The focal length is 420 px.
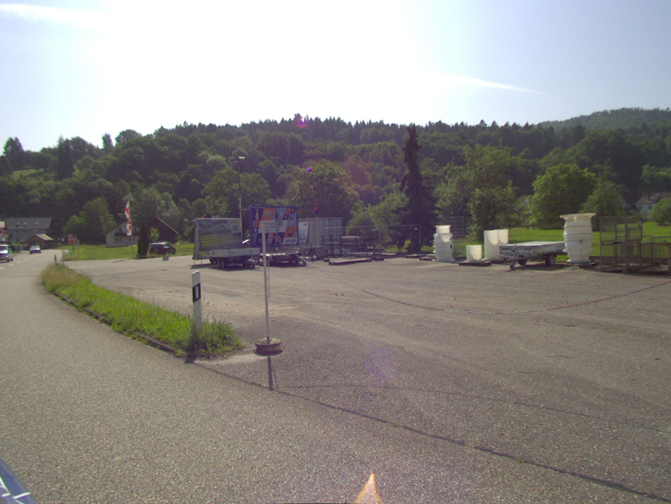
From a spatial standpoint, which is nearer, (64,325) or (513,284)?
(64,325)

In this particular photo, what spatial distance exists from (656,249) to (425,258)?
1043 cm

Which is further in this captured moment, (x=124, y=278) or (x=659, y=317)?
(x=124, y=278)

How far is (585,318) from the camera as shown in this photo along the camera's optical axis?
25.1ft

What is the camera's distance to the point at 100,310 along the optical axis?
9.72m

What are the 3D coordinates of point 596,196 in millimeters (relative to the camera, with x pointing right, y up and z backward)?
(40740, 8388, -67158)

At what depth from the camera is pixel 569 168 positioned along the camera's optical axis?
8105 cm

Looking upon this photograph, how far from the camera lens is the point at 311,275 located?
18.1 metres

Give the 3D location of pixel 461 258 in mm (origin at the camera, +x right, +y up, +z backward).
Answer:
(6993, -326, -23548)

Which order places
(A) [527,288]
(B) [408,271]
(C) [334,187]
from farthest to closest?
(C) [334,187], (B) [408,271], (A) [527,288]

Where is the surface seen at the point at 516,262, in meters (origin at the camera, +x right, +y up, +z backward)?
(7.28, -0.41, -17.16)

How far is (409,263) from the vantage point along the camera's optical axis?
22.0 metres

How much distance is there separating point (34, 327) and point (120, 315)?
1.71m

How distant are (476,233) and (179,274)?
25836mm

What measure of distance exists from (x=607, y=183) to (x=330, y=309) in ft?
237

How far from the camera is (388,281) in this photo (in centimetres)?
1489

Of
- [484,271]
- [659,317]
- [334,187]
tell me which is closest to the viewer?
[659,317]

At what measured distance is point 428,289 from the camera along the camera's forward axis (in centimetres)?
1225

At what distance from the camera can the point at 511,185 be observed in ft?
113

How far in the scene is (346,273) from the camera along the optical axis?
18.4 m

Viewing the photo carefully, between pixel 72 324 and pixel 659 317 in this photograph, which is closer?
pixel 659 317

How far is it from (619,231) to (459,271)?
5.74 meters

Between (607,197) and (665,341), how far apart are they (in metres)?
73.4
